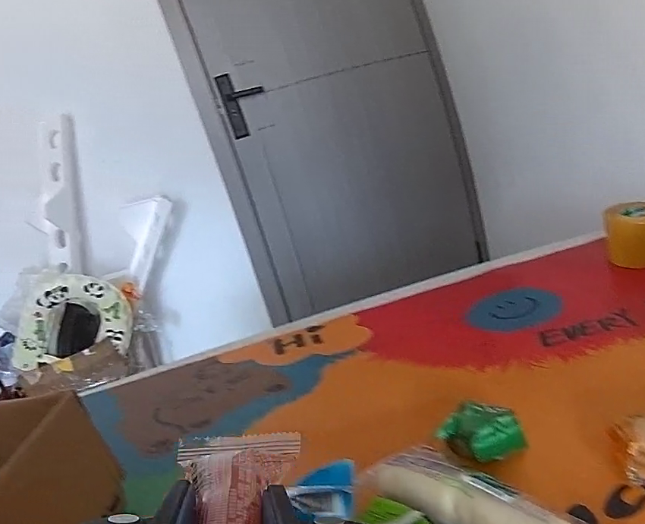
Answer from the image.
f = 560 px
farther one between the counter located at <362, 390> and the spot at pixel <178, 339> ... The spot at pixel <178, 339>
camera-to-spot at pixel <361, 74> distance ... 194.4 centimeters
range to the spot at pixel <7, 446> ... 36.0 centimeters
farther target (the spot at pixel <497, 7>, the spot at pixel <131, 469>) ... The spot at pixel <497, 7>
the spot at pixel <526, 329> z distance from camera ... 47.4 centimeters
